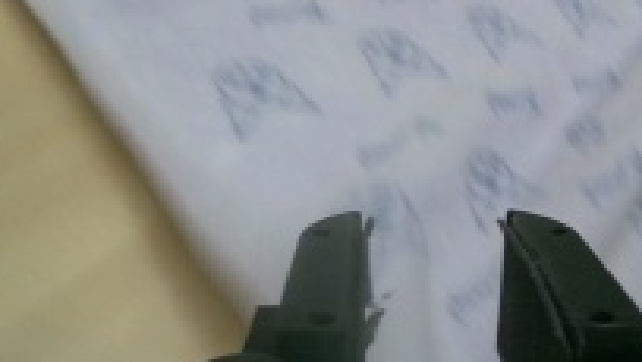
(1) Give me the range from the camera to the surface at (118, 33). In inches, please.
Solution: 7.8 inches
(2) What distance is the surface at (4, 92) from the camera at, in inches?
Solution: 7.1 inches
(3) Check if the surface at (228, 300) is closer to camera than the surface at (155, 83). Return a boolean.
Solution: true
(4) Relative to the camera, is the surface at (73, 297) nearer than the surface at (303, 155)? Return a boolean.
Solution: true
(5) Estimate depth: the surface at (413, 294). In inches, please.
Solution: 6.8 inches
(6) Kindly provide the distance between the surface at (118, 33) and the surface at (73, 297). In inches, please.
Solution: 3.1 inches
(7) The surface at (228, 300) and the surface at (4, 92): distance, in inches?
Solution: 3.1 inches
